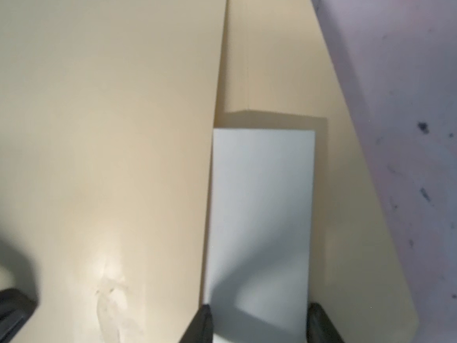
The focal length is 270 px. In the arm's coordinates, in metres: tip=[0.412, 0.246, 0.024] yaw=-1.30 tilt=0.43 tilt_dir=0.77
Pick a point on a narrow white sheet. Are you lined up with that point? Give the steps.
Narrow white sheet: at (264, 205)
Spot straight below the gripper: (252, 318)
Error right in the picture ≈ 0.004 m
Error up in the picture ≈ 0.038 m
Picture right, in the arm's axes = (cos(yaw), sin(yaw)) = (cos(-1.30), sin(-1.30)) = (0.267, -0.964)
Picture up, in the arm's axes = (-sin(yaw), cos(yaw)) = (0.964, 0.267)
Move = error right * picture right + error up * picture up = 0.004 * (0.267, -0.964) + 0.038 * (0.964, 0.267) = (0.038, 0.006) m
New position = tip + move = (0.412, 0.246) + (0.038, 0.006) = (0.450, 0.252) m
Length of the move = sqrt(0.038^2 + 0.006^2) = 0.038 m
Lined up (within 0.02 m)? 0.038 >= 0.02, so no
